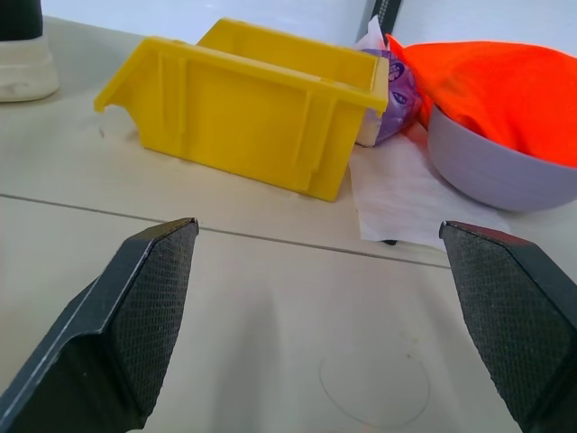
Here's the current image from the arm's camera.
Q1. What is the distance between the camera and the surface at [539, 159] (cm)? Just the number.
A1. 25.1

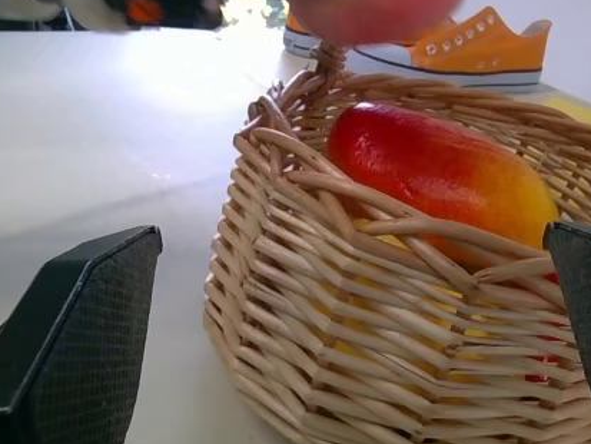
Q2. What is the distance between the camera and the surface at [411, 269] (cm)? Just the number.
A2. 15.5

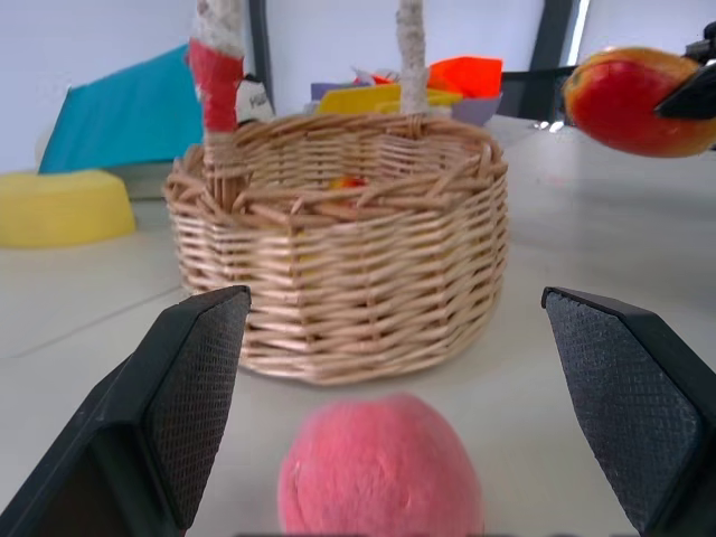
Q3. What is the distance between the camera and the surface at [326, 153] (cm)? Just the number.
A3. 35.5

